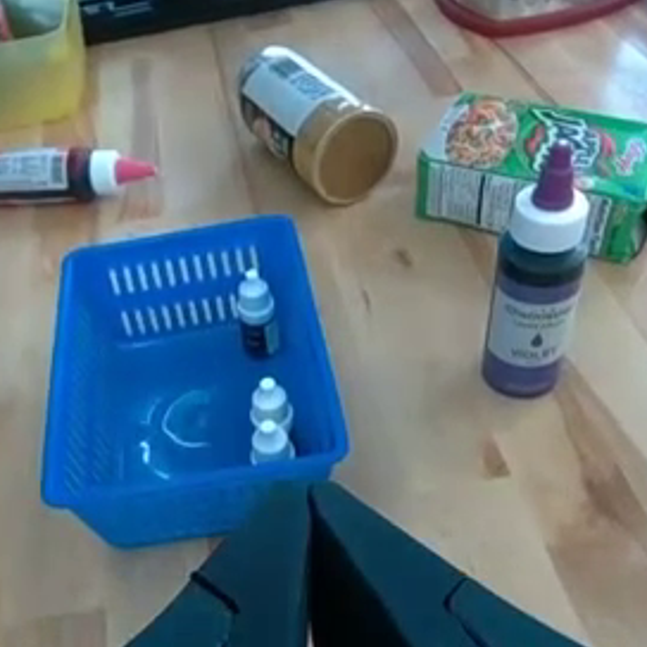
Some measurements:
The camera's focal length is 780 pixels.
- Please check if the purple bottle's width goes beyond 0.7 in. True or false?
- True
